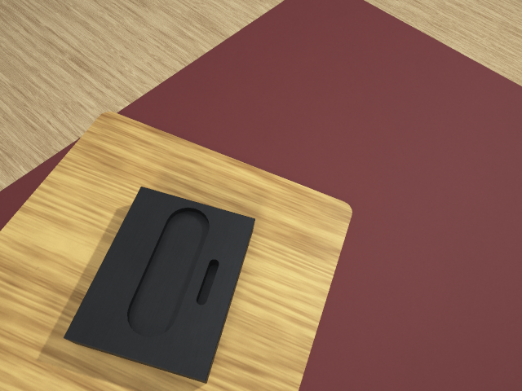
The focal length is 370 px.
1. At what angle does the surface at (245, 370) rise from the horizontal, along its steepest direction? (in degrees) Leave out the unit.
0
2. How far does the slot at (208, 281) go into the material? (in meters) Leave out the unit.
0.016
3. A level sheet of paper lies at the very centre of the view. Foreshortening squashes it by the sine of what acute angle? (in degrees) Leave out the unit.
60
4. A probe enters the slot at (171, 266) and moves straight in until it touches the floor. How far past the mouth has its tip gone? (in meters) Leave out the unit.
0.008
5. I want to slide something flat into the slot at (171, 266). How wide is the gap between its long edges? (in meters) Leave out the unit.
0.043
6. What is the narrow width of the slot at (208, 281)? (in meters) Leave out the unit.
0.009
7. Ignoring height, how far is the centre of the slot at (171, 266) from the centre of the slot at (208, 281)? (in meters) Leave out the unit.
0.037
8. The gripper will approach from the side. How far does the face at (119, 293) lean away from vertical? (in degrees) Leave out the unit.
90
